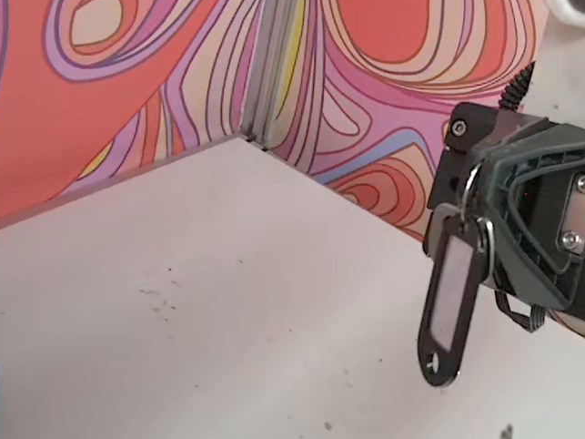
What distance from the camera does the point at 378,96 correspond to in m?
0.90

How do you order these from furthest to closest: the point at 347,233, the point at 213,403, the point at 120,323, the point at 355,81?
the point at 355,81
the point at 347,233
the point at 120,323
the point at 213,403

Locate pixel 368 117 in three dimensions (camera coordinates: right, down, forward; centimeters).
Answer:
(11.2, -14.3, 91.9)

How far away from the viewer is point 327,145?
3.236 ft

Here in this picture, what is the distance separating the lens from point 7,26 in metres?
0.69

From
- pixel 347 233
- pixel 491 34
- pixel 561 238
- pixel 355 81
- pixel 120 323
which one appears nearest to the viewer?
pixel 561 238

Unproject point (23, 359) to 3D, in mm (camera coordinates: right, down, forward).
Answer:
(-207, 105, 623)

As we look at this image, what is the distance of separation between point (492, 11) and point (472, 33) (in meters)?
0.04

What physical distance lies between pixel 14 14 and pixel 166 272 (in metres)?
0.27

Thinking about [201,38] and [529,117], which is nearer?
[529,117]

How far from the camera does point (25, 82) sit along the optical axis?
0.73m

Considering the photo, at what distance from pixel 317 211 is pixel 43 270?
0.31 meters

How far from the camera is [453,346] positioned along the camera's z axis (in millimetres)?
176

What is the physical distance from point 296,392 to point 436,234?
0.43 meters

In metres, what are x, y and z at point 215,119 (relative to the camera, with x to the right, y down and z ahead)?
(-0.101, -0.139, 0.976)

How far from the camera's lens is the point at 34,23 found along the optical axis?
70.3cm

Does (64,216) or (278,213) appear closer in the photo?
(64,216)

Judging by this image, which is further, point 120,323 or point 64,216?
point 64,216

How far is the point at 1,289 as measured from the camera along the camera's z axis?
685mm

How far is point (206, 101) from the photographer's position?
0.95 meters

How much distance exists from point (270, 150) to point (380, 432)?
557mm

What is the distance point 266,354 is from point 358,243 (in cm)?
22.3

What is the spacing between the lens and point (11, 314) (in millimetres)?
660
